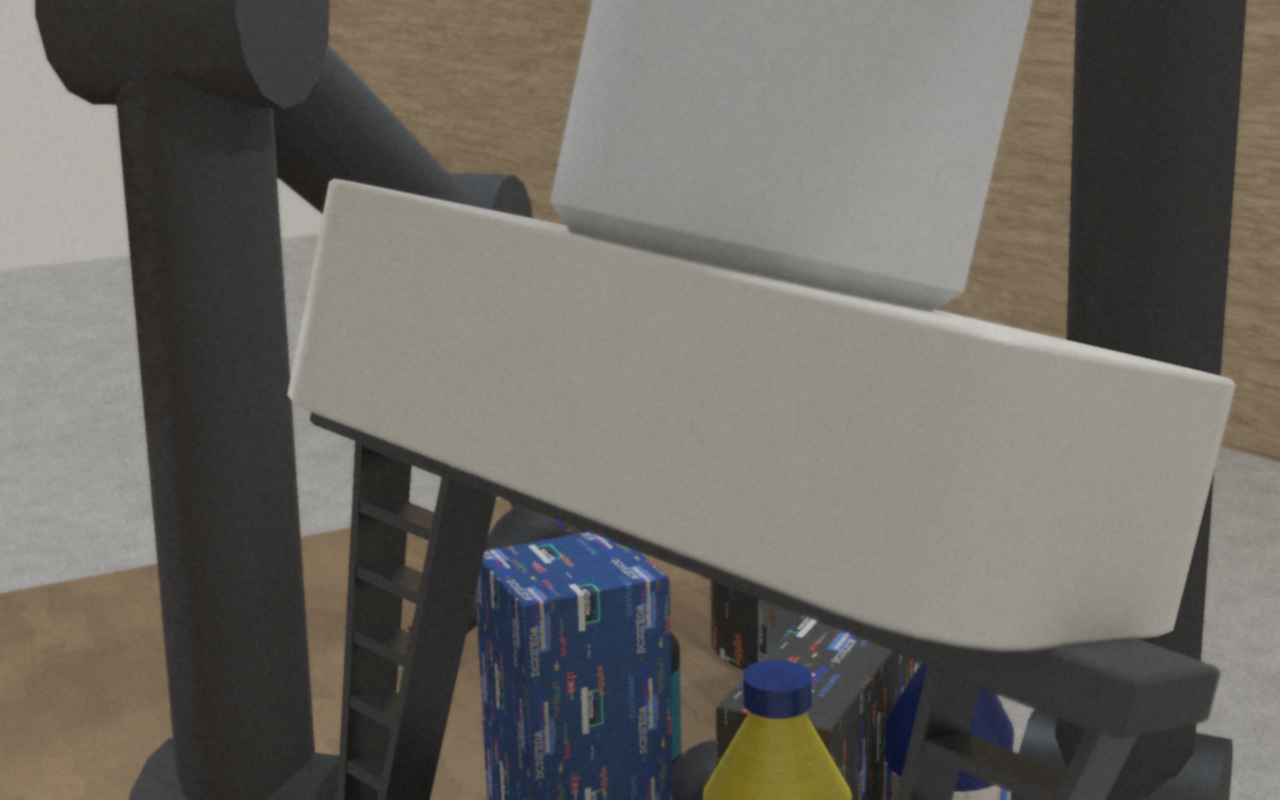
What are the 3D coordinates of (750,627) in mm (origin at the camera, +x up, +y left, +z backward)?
(-153, -74, -1153)

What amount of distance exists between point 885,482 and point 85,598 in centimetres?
124.8

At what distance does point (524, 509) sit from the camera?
115.9 centimetres

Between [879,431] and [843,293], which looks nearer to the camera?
[879,431]

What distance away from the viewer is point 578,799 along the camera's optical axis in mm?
831

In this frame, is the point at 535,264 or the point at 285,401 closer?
the point at 535,264

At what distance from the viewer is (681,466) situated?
0.558ft

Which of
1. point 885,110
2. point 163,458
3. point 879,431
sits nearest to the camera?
point 879,431

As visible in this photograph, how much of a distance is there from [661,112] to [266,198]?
545 mm

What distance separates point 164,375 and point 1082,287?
14.48 inches

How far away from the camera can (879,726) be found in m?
0.86

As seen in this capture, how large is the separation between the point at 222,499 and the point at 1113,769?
58.4 centimetres

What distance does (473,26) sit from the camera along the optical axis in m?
5.02

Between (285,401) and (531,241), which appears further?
(285,401)

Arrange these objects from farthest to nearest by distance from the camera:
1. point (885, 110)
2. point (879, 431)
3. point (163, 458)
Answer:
point (163, 458)
point (885, 110)
point (879, 431)

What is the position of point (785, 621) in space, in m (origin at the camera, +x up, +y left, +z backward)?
(-0.129, -0.085, -1.000)

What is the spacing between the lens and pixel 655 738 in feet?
2.76

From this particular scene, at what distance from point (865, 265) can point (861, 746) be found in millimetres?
686

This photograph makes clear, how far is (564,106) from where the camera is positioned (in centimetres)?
476.7

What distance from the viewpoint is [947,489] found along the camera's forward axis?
0.503 ft

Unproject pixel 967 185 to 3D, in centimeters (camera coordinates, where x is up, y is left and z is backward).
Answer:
(2.3, -3.6, -18.7)

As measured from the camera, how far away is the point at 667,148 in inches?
7.06

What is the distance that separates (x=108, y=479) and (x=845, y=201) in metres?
3.32
